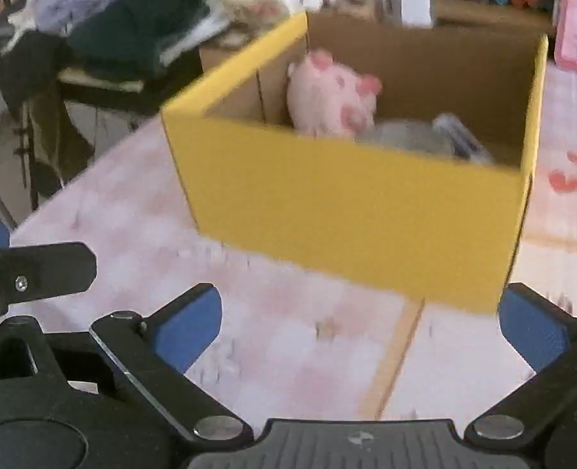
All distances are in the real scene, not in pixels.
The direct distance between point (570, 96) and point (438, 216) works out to 37.7 cm.
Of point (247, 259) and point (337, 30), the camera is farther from point (337, 30).
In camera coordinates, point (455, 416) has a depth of 25.4 cm.
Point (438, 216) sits 26.0 cm from the camera.
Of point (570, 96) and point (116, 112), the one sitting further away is point (116, 112).
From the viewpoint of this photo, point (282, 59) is 42.9 cm away.
